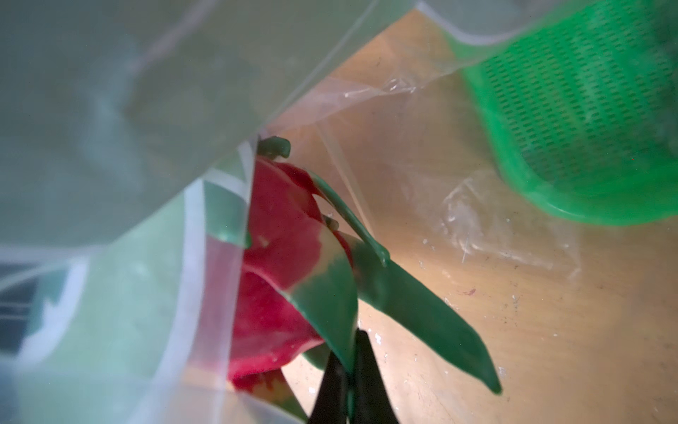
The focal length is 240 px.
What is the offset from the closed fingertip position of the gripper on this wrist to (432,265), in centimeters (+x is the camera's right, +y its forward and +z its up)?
(9.6, 16.5, -0.6)

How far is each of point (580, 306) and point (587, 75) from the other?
0.726 ft

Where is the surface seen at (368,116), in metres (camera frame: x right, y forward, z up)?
(0.032, 0.309, 0.114)

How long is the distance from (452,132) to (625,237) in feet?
0.599

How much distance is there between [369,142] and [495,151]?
142mm

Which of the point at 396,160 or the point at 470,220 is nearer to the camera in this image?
the point at 470,220

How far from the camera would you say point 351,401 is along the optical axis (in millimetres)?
66

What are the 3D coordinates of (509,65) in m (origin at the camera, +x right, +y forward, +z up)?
(0.189, 0.271, 0.154)

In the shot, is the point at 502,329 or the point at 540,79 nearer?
the point at 502,329

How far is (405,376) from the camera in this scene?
0.248 meters

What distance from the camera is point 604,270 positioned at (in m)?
0.221

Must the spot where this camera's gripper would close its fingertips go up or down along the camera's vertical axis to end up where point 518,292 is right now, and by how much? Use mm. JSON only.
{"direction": "down", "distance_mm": 25}

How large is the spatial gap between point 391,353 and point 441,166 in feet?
0.660

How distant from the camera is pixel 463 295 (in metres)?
0.247

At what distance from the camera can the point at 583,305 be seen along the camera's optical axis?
221mm

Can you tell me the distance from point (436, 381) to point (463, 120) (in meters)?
0.266

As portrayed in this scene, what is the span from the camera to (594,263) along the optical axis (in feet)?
0.733

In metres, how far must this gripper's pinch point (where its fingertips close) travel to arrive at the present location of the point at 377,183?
0.216

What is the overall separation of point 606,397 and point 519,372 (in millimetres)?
66

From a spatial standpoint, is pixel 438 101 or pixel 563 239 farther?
pixel 438 101

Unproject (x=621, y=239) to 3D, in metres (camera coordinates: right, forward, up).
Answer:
(0.260, 0.221, -0.025)

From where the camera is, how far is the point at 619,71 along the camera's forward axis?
0.242 m

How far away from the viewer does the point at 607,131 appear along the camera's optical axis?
0.777 ft

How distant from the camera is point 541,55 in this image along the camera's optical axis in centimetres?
26.4
